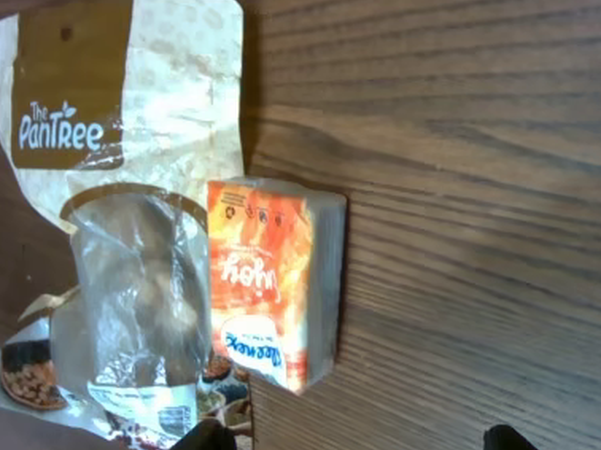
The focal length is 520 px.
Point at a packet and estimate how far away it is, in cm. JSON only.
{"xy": [275, 221], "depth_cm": 18.0}
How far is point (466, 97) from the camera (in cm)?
16.0
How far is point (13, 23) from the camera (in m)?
0.22
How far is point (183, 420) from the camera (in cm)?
24.2
